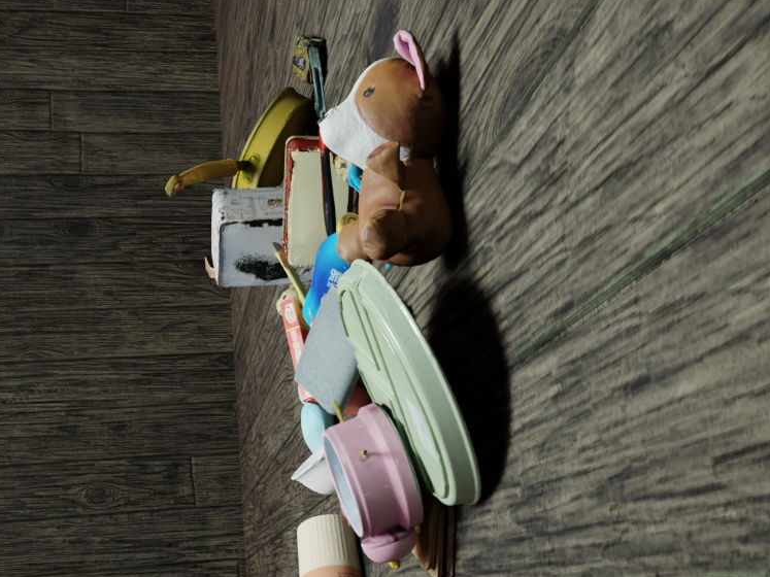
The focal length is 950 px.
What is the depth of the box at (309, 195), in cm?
125.8
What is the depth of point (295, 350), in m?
1.32
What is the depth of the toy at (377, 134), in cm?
84.1
